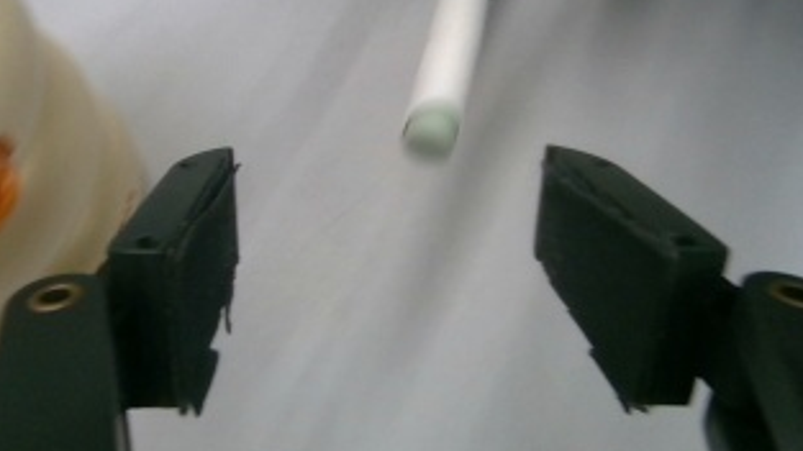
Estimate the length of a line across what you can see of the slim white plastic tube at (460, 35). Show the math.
Real size ≈ 1.3 cm
Edge pixels: (431, 28), (481, 41)
Apparent size = √((481 - 431)² + (41 - 28)²) = 52 px
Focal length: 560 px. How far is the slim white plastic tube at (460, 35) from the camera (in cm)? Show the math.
Distance = focal length × real size / apparent size = 560 × 1.3 / 52 = 14.0 cm
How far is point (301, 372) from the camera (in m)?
0.17
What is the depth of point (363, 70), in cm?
22.0
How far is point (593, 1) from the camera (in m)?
0.23
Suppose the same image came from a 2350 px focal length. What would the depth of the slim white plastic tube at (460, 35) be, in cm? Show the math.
Distance = focal length × real size / apparent size = 2350 × 1.3 / 52 = 58.8 cm
